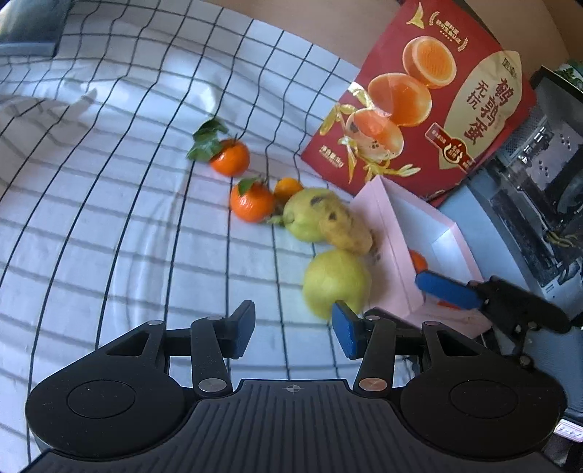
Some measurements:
Query: Please compute the straight-line distance between the point at (139, 180) and the point at (127, 114).
[A] 5.1 cm
[B] 10.6 cm
Result: [B] 10.6 cm
Query: Which is closer: the point at (315, 299), the point at (127, 114)?
[A] the point at (127, 114)
[B] the point at (315, 299)
Result: [B] the point at (315, 299)
Query: I want to know how far the point at (139, 180) is from the camera.
[A] 23.5 cm
[B] 12.8 cm
[C] 7.0 cm
[D] 3.8 cm
Result: [A] 23.5 cm
Query: Is it the point at (282, 212) or the point at (516, 148) that's closer to the camera?
[A] the point at (516, 148)
[B] the point at (282, 212)
Result: [B] the point at (282, 212)
